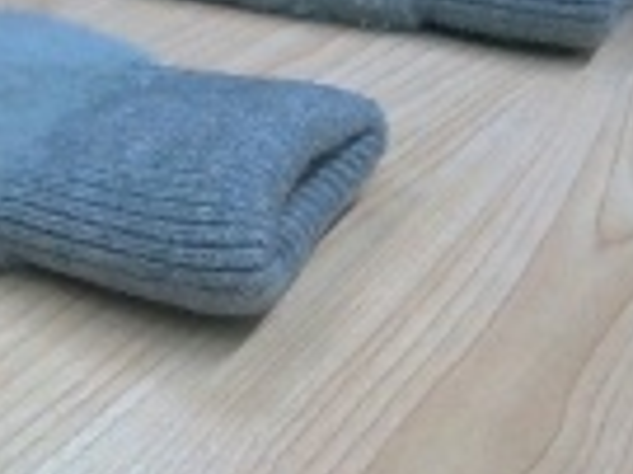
The range from the camera to the surface at column 368, row 265 is 24.2 centimeters.
The offset in depth of the surface at column 625, row 232 relative to the surface at column 302, row 133 is 3.9 centimeters.
When the surface at column 522, row 260 and the surface at column 330, row 30 are compared by camera distance, the farther is the surface at column 330, row 30.
The camera's distance to the surface at column 260, row 260 comes out to 20.4 centimeters.
A straight line from the surface at column 625, row 232 to the surface at column 330, row 30 would be 13.9 centimeters long.
The photo places the surface at column 185, row 434 at a depth of 19.0 centimeters.
